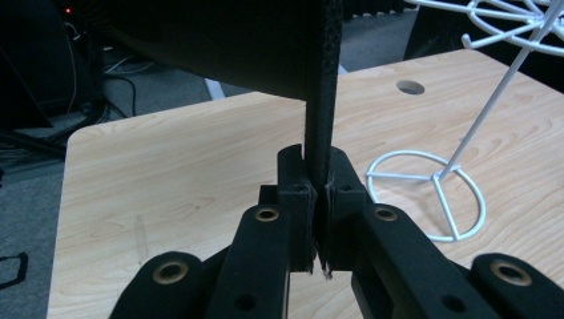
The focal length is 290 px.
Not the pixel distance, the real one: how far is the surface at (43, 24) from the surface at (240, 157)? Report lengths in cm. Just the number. 118.2
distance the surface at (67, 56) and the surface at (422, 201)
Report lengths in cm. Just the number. 139.9
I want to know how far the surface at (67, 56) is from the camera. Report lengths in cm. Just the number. 115.7
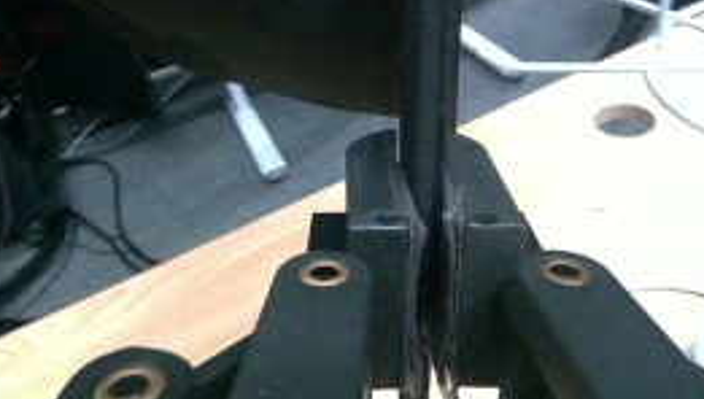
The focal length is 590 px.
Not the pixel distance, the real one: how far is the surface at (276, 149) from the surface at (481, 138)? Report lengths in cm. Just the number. 115.3
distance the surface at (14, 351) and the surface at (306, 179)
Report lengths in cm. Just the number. 108.0
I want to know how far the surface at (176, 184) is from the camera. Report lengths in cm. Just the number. 159.4
